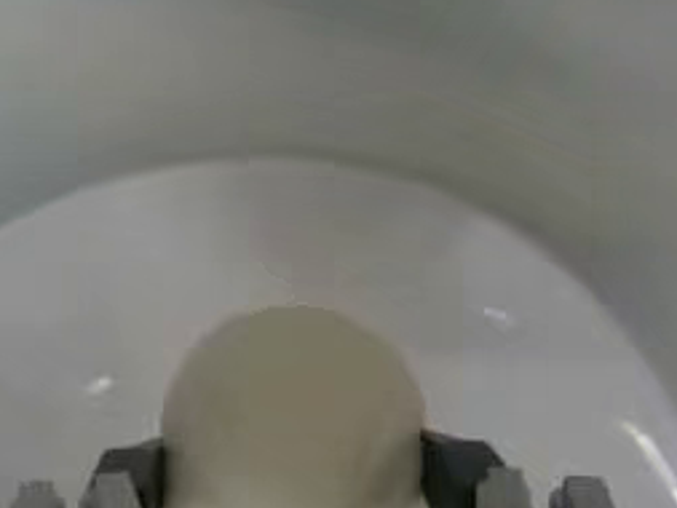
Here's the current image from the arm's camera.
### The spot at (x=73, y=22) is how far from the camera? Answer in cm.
26.9 centimetres

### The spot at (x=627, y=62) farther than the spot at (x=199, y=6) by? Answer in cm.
4.3 centimetres

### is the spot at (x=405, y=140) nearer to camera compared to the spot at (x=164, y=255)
no

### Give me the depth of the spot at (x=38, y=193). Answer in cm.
26.5 centimetres

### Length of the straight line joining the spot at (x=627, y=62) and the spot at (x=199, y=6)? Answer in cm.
15.3 centimetres

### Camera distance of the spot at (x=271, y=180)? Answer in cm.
26.2 centimetres

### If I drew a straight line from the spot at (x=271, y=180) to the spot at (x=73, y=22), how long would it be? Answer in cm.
8.1 centimetres

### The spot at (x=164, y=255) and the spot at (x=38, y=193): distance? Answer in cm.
4.6 centimetres

